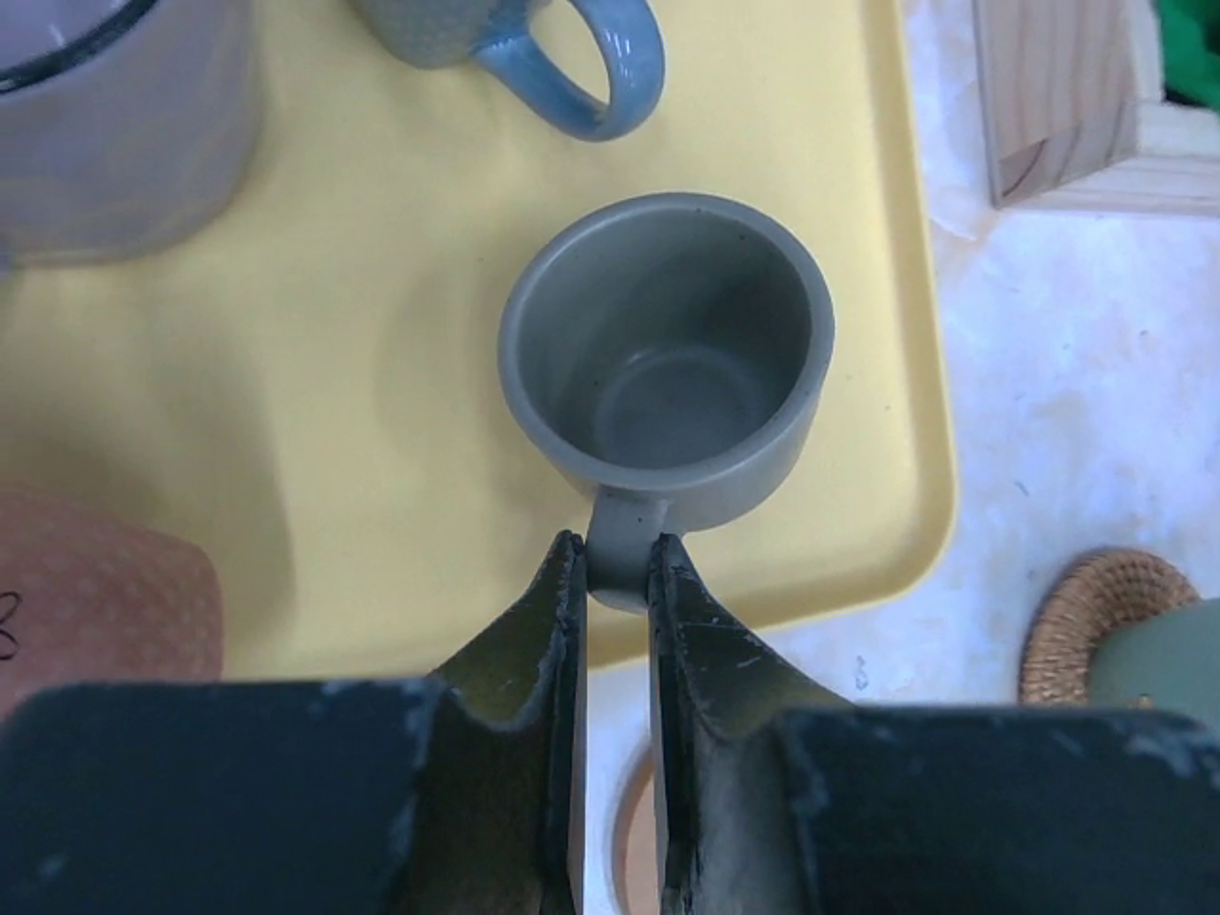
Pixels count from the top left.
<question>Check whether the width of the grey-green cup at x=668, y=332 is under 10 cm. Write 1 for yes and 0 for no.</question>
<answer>1</answer>
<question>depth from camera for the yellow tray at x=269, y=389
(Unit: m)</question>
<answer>0.176 m.</answer>
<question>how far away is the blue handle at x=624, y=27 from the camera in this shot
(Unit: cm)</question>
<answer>13.5 cm.</answer>
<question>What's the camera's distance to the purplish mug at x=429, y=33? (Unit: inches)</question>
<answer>6.5 in.</answer>
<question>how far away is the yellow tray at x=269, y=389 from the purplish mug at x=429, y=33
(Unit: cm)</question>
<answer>8.9 cm.</answer>
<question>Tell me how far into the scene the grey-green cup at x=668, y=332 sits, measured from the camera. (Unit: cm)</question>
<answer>17.8 cm.</answer>
